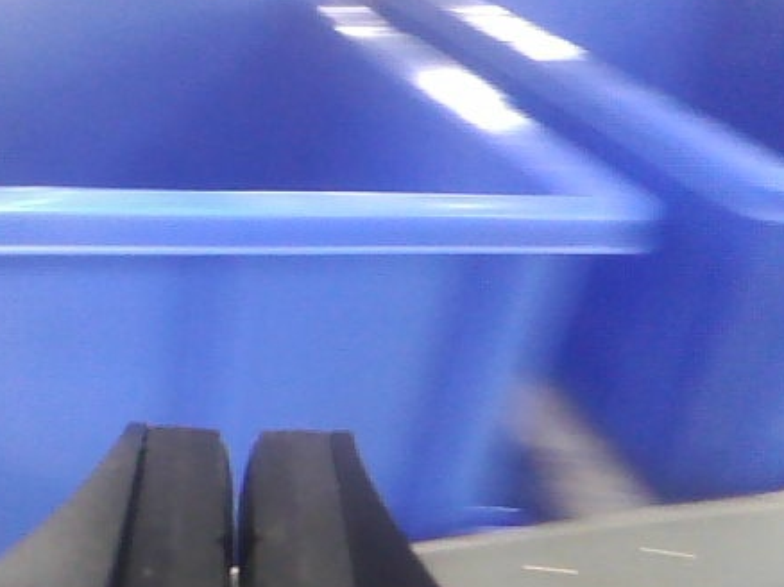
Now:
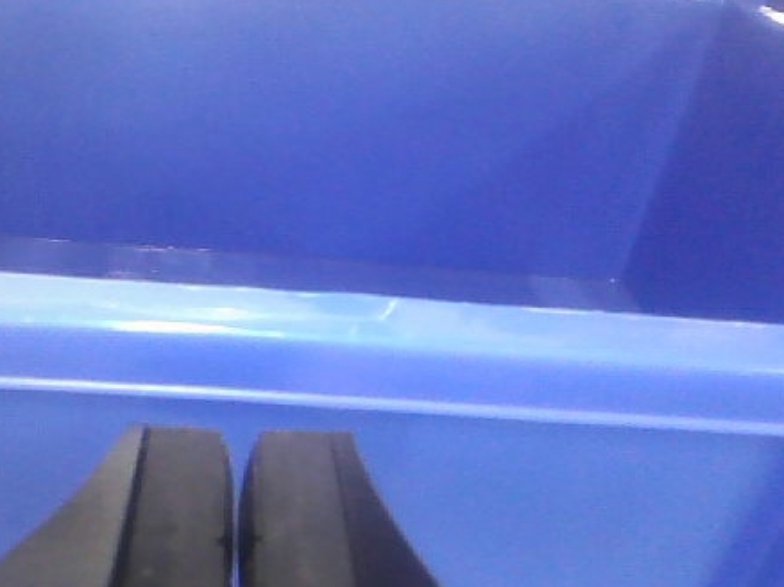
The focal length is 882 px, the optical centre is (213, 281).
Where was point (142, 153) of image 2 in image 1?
[33, 126]
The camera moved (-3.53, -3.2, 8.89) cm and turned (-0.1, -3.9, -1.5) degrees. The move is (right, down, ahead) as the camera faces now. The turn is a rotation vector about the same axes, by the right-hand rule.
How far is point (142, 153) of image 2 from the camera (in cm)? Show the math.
Same point in image 1: (33, 126)
Lens distortion: small
Without the rotation = (33, 126) rotated by (0.1, 3.9, 1.5) degrees = (99, 122)
Parallax in x = 99 - 142 = -43 px
Pixels from centre = 99 - 213 = -114 px
Depth = (focal length × move right - pixels from centre × move ahead) / parallax = (882 × (-3.53) - (-114) × 8.89) / (-43) = (-3113.46 - (-1013.46)) / (-43) = -2100 / (-43) = 48.8 cm
